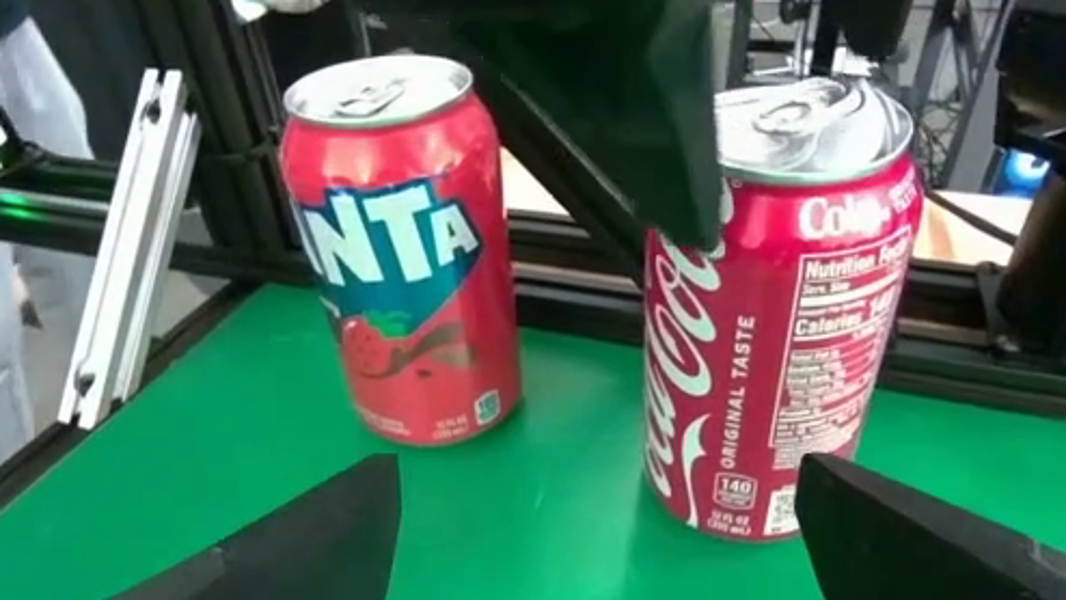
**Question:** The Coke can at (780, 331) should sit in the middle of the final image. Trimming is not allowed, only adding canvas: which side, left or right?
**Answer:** right

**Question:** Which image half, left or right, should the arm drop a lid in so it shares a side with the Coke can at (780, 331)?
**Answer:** right

